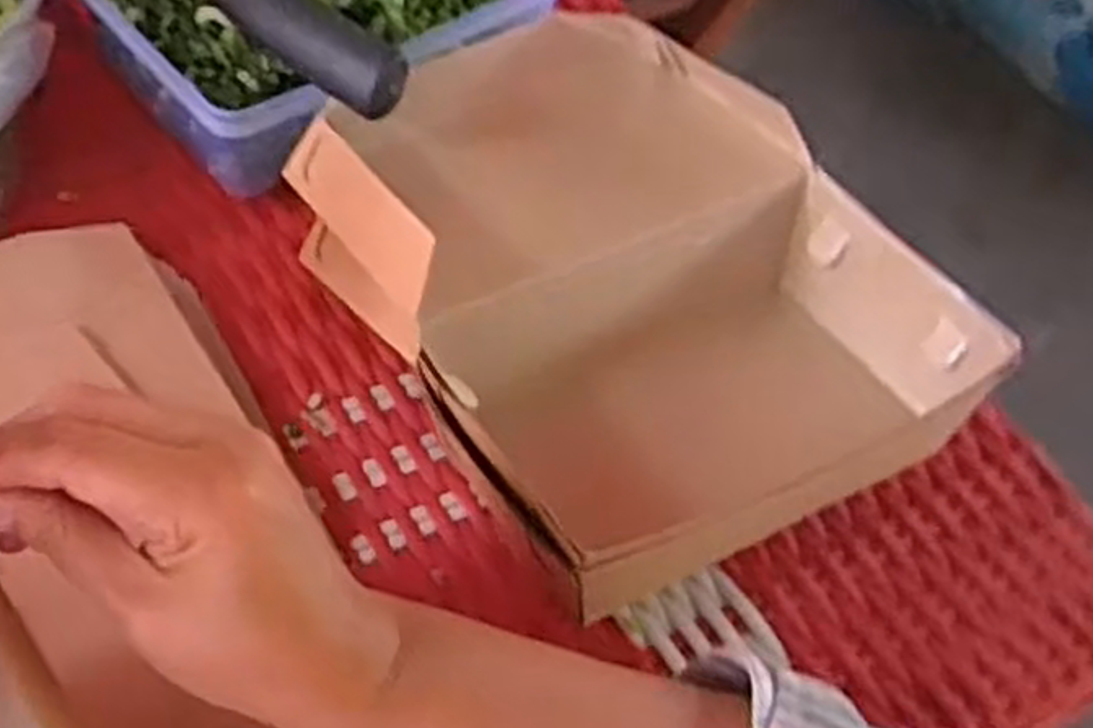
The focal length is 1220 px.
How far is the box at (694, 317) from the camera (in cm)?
48.7
